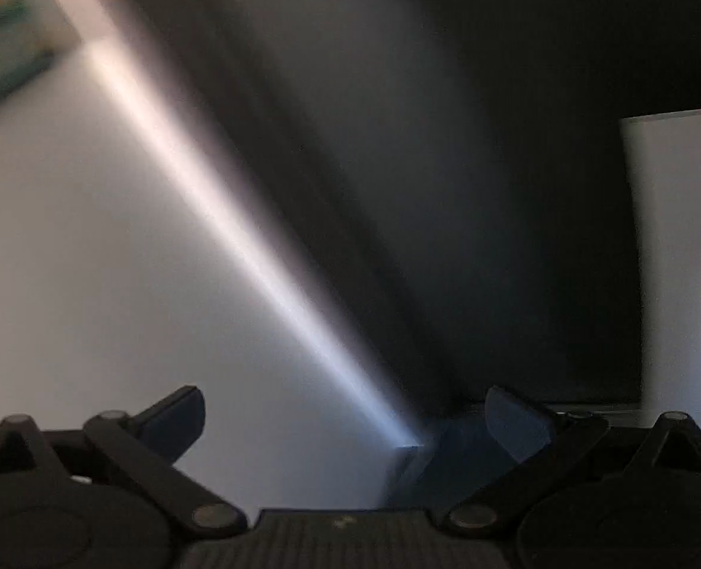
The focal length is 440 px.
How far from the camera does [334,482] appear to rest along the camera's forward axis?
1111 mm

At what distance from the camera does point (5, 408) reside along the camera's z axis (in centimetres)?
59.5

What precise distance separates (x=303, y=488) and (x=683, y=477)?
1111mm

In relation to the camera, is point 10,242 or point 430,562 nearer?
point 430,562

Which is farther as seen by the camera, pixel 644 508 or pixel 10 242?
pixel 10 242

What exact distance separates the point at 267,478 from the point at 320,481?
190 millimetres

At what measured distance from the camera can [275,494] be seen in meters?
0.957

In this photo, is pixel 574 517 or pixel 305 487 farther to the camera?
pixel 305 487

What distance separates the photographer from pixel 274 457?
98.1cm

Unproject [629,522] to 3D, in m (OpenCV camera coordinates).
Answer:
(0.041, 0.034, 0.048)

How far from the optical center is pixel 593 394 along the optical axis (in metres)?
0.869

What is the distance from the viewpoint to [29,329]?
2.151ft

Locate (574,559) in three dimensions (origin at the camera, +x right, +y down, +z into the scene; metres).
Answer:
(0.030, 0.036, 0.044)

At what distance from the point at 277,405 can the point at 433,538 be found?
1007 millimetres

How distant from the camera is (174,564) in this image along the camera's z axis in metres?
0.047

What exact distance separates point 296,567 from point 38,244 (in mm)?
869

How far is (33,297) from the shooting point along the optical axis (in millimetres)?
667

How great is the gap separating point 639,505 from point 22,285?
2.903 ft

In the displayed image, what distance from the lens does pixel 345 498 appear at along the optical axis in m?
1.133

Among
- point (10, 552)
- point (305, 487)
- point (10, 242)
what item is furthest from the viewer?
point (305, 487)

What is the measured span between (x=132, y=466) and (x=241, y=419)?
3.024 feet

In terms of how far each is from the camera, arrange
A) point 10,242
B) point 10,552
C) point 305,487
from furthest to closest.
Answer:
point 305,487
point 10,242
point 10,552

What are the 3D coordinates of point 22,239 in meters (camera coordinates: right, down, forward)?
(-0.611, -0.091, 0.657)
